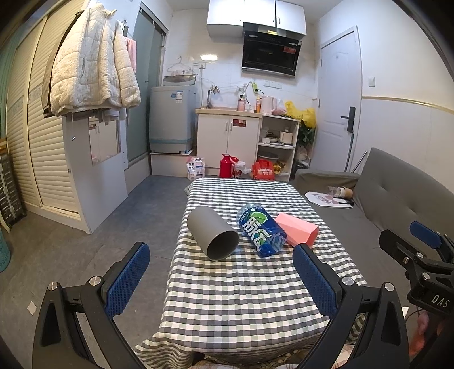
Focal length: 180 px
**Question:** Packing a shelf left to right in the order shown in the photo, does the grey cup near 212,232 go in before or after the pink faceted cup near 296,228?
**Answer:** before

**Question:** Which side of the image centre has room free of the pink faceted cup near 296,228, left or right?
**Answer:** left

